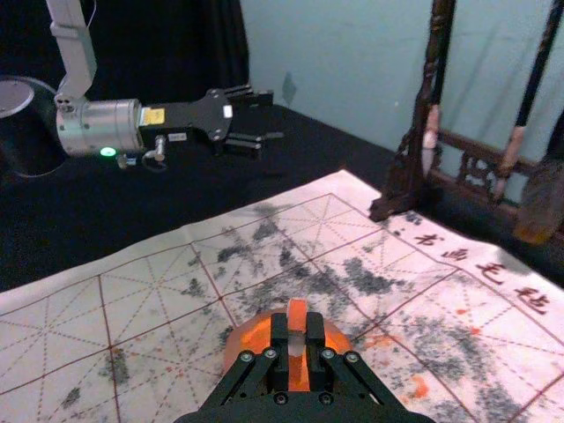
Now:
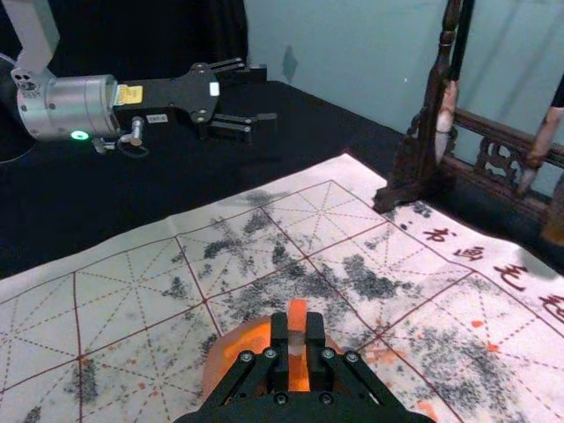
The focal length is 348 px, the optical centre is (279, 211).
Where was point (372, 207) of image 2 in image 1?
[368, 216]
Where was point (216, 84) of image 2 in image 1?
[229, 107]
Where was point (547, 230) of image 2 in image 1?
[517, 229]
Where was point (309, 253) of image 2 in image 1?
[313, 256]
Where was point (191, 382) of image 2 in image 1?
[212, 366]
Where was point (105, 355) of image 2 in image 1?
[133, 345]
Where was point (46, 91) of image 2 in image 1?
[81, 113]
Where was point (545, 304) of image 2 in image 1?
[520, 295]
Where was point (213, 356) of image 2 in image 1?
[230, 344]
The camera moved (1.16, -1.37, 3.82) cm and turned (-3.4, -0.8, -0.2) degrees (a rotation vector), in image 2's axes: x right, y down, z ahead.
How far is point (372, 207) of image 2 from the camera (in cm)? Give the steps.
Match in image 1: (368, 216)
Lens distortion: small
With the camera's turn undone = (368, 216) rotated by (3.4, 0.8, 0.2) degrees = (373, 196)
Disparity in y = 196 - 207 = -11 px
Pixels from centre = 196 - 211 = -15 px
Depth = (focal length · move down - pixels from centre · move ahead) / disparity = (348 · (-1.37) - (-15) · 3.82) / (-11) = (-476.76 - (-57.3)) / (-11) = -419.46 / (-11) = 38.1 cm
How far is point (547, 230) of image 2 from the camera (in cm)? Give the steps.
Match in image 1: (517, 229)
Lens distortion: small
With the camera's turn undone = (517, 229) rotated by (3.4, 0.8, 0.2) degrees = (524, 209)
Disparity in x = 524 - 547 = -23 px
Pixels from centre = 524 - 279 = 245 px
Depth = (focal length · move right - pixels from centre · move ahead) / disparity = (348 · 1.16 - 245 · 3.82) / (-23) = (403.68 - 935.9) / (-23) = -532.22 / (-23) = 23.1 cm
